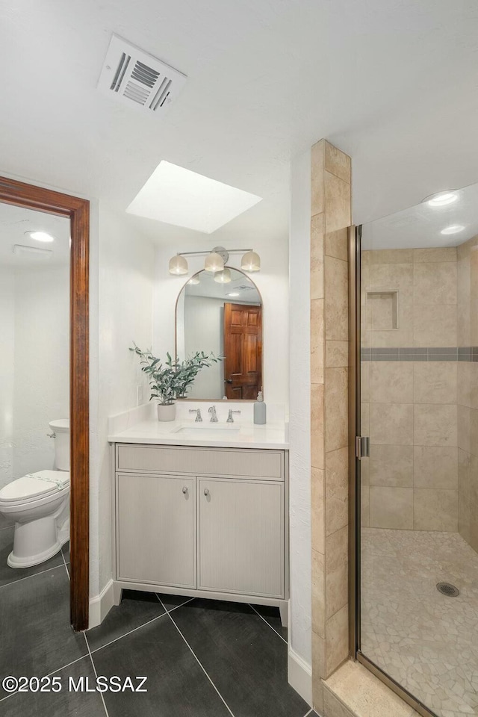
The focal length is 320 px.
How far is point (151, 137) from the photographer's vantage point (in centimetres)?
128

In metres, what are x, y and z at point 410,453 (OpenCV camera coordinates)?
(0.67, 0.37, 1.25)

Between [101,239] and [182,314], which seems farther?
[182,314]

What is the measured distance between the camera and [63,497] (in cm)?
186

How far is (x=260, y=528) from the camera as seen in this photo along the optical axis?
171 cm

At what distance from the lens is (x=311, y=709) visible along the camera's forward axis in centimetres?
129

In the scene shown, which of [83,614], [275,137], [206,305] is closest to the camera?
[275,137]

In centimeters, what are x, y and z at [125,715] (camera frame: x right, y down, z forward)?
(-45, 142, 128)

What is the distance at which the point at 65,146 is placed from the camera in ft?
4.38

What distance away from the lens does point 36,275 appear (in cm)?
168

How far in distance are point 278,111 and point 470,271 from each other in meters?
0.87

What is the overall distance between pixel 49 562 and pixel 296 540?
5.12 feet

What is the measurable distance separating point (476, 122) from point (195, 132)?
106 centimetres

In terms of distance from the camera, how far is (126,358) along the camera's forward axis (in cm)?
212

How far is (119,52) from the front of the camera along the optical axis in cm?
90

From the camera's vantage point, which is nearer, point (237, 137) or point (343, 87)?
point (343, 87)

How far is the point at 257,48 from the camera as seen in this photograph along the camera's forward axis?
0.91 m

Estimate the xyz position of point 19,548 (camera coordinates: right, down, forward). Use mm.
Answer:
(-1300, 1123, 1898)

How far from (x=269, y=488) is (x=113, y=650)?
1068 mm

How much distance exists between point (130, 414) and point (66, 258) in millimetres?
1007

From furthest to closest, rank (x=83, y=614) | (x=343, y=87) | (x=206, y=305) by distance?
1. (x=206, y=305)
2. (x=83, y=614)
3. (x=343, y=87)

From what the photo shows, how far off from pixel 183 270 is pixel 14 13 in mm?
1629
